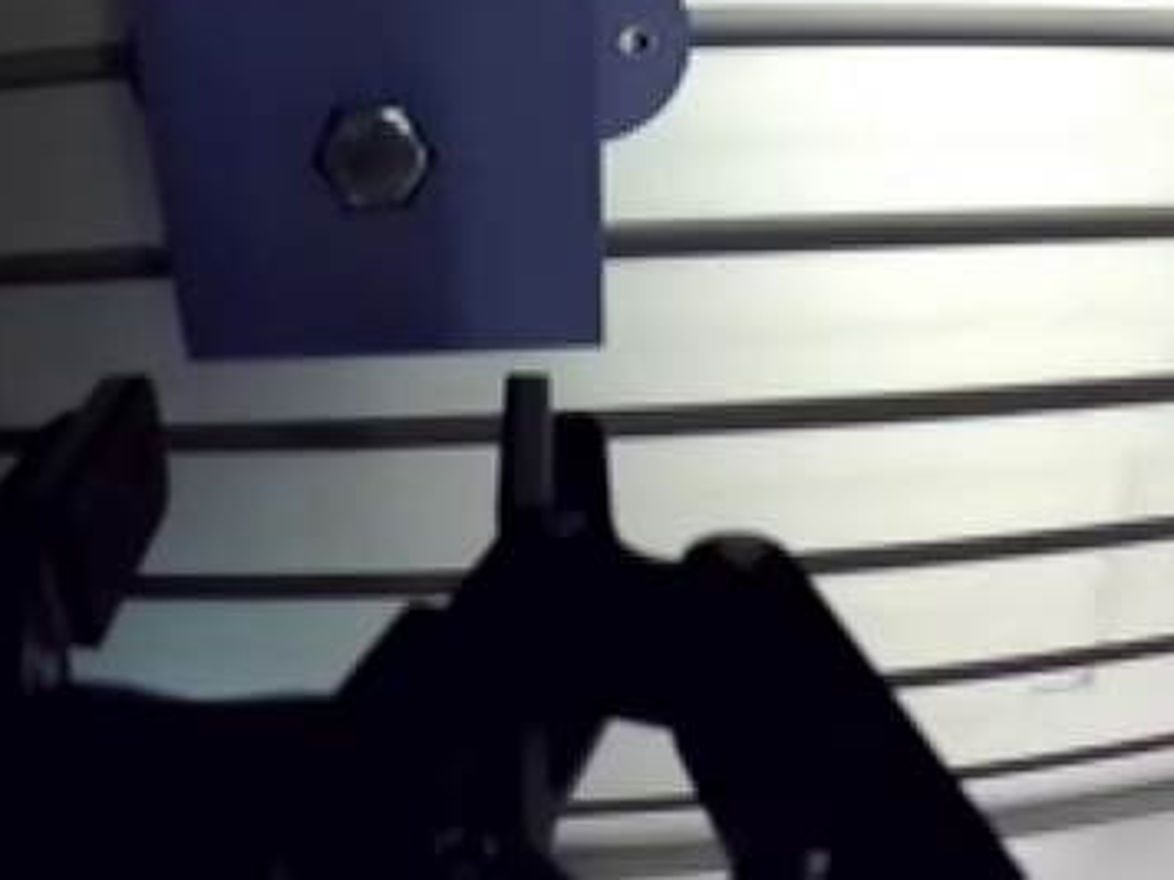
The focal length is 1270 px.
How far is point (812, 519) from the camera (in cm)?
32.8
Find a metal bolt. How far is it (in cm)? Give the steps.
Pixel: (370, 159)
Opposite edges: (318, 158), (430, 158)
Apparent span = 430 - 318 = 112 px
Actual span ≈ 1.8 cm
Depth = focal length * actual span / apparent span = 1270 * 1.8 / 112 = 20.4 cm
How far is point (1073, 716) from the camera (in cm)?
37.3
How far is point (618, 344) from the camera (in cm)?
30.1
